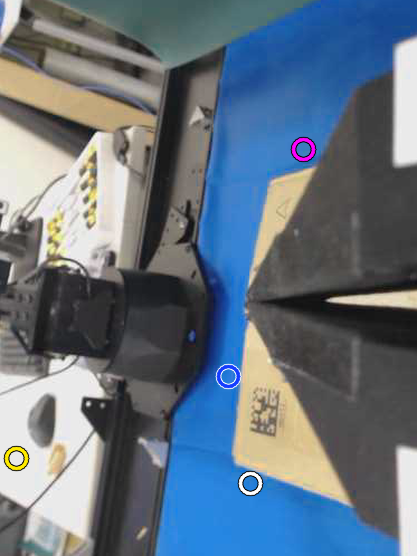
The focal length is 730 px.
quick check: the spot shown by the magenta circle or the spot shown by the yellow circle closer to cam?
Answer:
The spot shown by the magenta circle.
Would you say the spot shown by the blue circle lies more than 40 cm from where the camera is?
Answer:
Yep.
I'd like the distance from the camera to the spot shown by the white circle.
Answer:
Approximately 66.8 cm.
